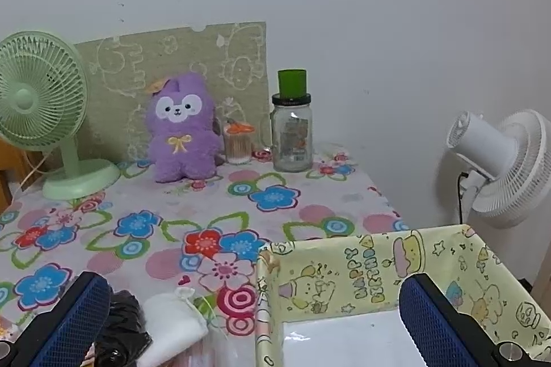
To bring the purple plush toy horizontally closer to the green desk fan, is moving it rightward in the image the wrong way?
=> Yes
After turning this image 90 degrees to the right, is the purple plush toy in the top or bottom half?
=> Top
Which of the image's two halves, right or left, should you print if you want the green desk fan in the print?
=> Left
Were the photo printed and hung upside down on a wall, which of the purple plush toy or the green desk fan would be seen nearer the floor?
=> The green desk fan
